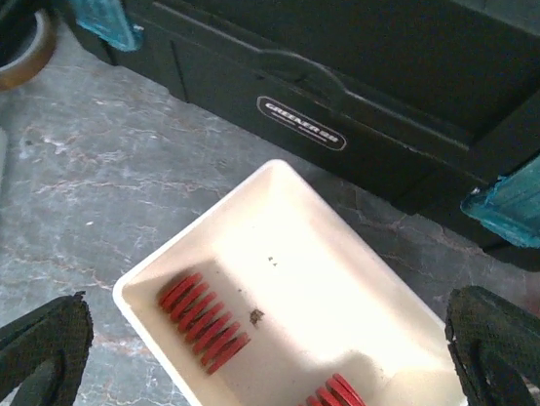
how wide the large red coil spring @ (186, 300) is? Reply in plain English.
2.7 centimeters or so.

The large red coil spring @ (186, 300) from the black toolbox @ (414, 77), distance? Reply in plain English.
Roughly 16.1 centimeters in a straight line.

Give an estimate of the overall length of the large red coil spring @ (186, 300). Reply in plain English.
Probably 5.2 centimeters.

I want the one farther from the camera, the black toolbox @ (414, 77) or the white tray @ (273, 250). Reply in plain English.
That would be the white tray.

